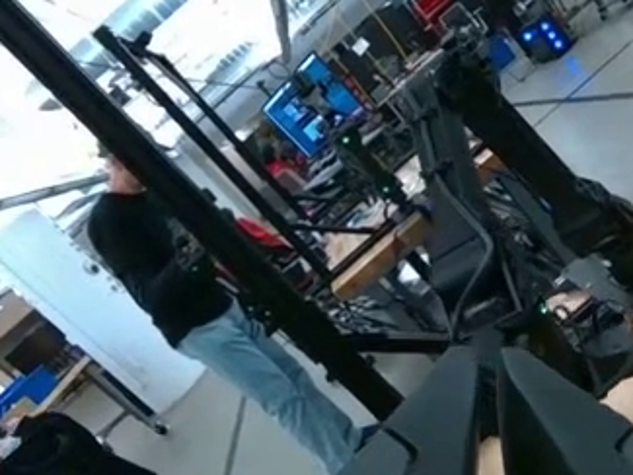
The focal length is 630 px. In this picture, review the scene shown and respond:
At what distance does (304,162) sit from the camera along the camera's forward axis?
12.595ft

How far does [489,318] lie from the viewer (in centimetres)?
49.4

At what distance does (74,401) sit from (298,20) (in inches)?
151.00

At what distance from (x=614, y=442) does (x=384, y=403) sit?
0.749 metres

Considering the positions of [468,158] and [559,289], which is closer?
[468,158]

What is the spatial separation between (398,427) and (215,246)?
683mm

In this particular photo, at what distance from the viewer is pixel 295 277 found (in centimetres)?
228.5

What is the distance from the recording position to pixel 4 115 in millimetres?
4817

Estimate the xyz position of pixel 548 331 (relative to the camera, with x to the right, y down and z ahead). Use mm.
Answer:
(195, 80, 506)

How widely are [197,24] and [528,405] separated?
5.342m

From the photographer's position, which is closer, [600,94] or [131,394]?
[600,94]

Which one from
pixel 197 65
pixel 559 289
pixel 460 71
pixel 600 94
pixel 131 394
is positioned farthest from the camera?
pixel 131 394

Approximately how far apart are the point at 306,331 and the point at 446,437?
704mm

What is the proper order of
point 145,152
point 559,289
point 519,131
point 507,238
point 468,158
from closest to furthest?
point 507,238
point 468,158
point 519,131
point 145,152
point 559,289

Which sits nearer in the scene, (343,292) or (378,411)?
(378,411)

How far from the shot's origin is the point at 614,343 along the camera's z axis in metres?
0.541

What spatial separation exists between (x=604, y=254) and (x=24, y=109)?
487.6 centimetres

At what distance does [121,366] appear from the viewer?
601.0cm

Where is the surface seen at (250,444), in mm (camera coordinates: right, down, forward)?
(-418, 1360, 4212)

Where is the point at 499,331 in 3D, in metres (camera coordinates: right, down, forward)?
(0.145, 0.075, 0.481)

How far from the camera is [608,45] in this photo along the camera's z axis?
5264 millimetres

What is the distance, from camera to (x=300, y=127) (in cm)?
375.7

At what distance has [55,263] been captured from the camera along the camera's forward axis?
593.9cm
